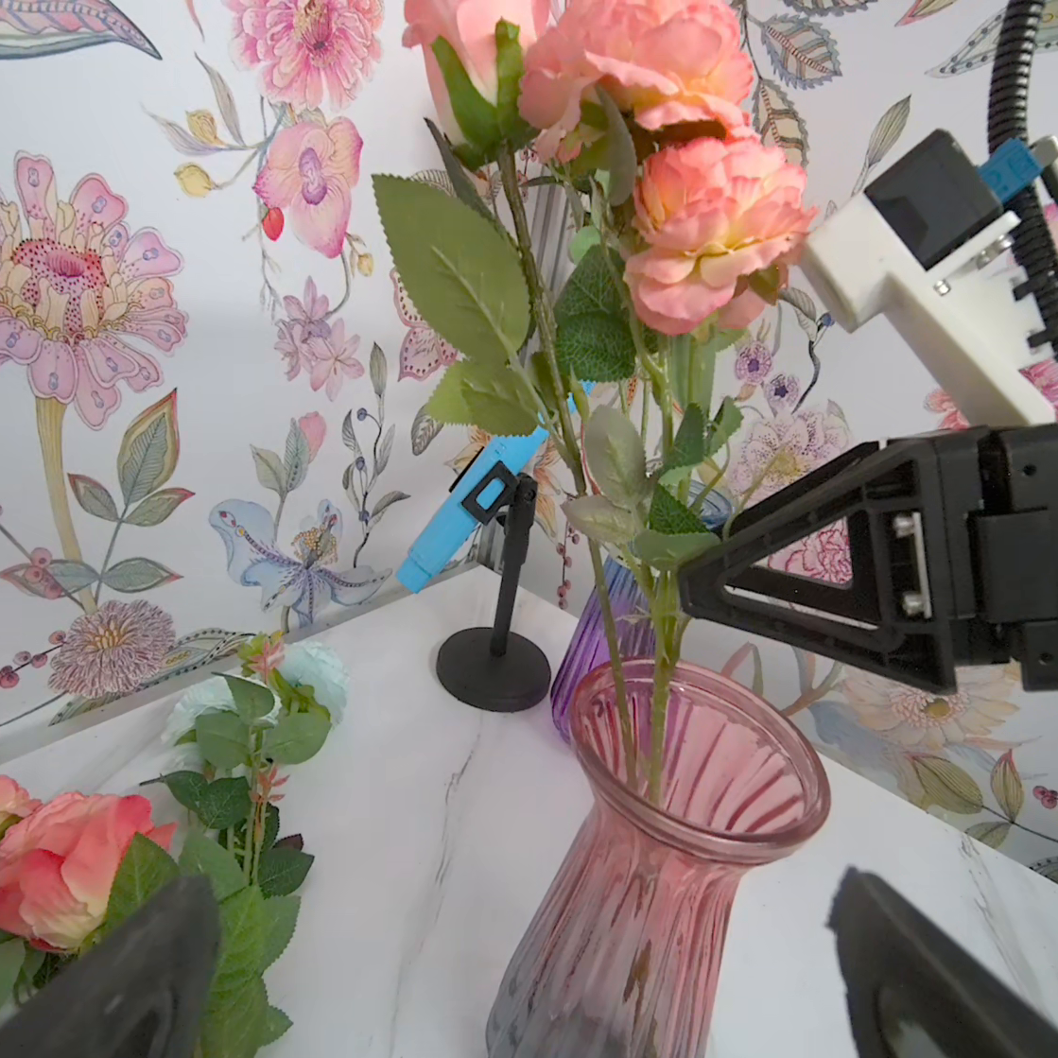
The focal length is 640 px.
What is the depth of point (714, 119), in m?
0.154
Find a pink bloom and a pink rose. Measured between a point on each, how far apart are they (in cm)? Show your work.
Pink bloom: at (66, 277), depth ~ 39.3 cm
Pink rose: at (54, 864), depth ~ 29.1 cm
Gap in the image plane ~ 30.1 cm
Depth gap = 39.3 - 29.1 = 10.2 cm
Total distance = sqrt(gap in the image plane**2 + depth gap**2) = sqrt(30.1**2 + 10.2**2) = 31.8 cm
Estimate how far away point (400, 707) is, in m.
0.552
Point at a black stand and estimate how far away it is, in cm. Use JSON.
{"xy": [489, 664], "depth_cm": 60.7}
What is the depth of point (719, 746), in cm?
27.2
